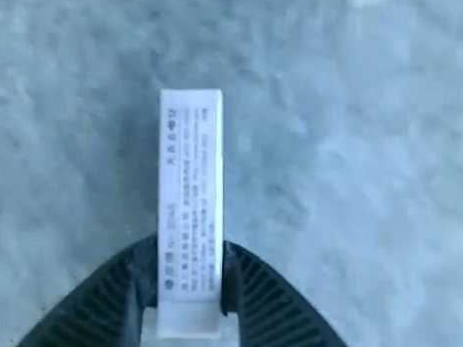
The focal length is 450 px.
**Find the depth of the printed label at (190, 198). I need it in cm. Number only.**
11.3

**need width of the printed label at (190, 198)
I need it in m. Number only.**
0.016

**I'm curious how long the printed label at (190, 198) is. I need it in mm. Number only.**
63

